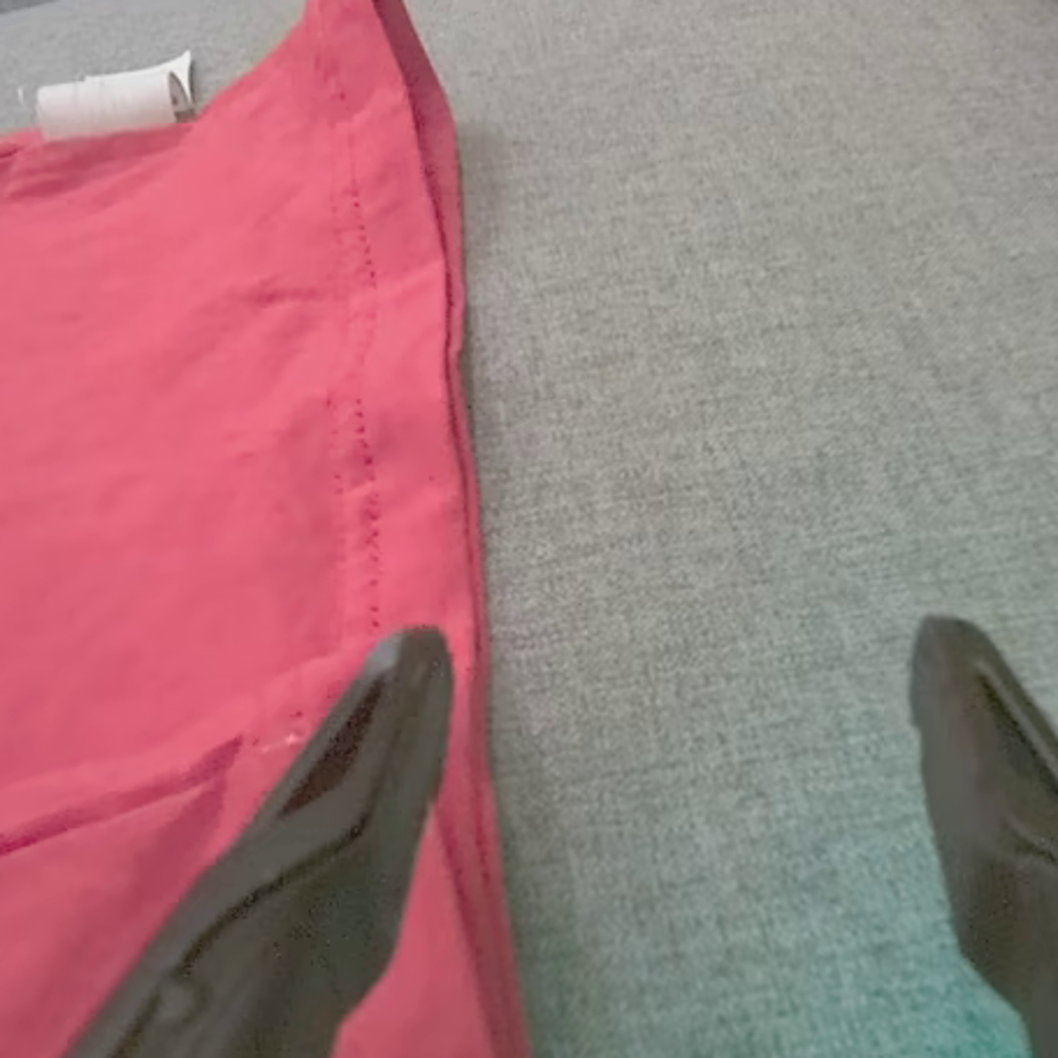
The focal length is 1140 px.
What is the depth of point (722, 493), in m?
0.15
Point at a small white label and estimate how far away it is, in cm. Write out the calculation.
Pixel: (112, 98)
Edges: (35, 121), (185, 88)
Size in pixels = √((185 - 35)² + (121 - 88)²) = 154 px
True size ≈ 3.0 cm
Distance from the camera = focal length · true size / size in pixels = 1140 · 3.0 / 154 = 22.2 cm
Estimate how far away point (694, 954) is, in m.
0.12
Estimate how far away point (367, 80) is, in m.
0.22
